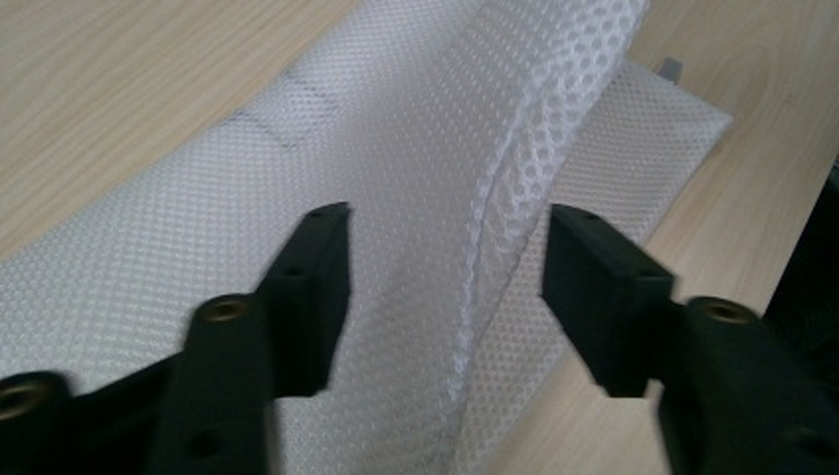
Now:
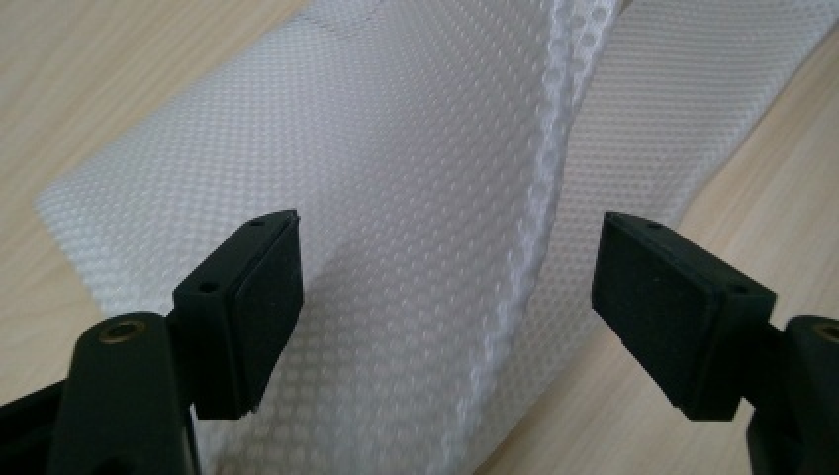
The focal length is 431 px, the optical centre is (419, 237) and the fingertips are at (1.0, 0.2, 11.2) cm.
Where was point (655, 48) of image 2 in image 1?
[565, 166]
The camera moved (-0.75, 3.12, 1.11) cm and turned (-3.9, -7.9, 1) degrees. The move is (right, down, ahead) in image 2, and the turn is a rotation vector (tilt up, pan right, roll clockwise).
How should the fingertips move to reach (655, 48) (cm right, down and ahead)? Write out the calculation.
Same point in image 1: (565, 166)
Lens distortion: small
Corrected for the turn = (565, 166) rotated by (3.9, 7.9, -1) degrees = (636, 127)
Shift in y = 127 - 48 = 79 px
Pixels from centre = 127 - 237 = -110 px
Depth = (focal length * move down - pixels from centre * move ahead) / shift = (431 * 3.12 - (-110) * 1.11) / 79 = (1344.72 - (-122.1)) / 79 = 1466.82 / 79 = 18.6 cm
Right of the camera = (x - centre x) * depth / focal length = (655 - 419) * 18.6 / 431 = 10.2 cm
Down from the camera = (y - centre y) * depth / focal length = (48 - 237) * 18.6 / 431 = -8.2 cm
Offset = (right, down, depth) - fingertips = (10.2, -8.2, 18.6) - (1.0, 0.2, 11.2) = (9.2, -8.4, 7.4) cm
Between the fingers? no
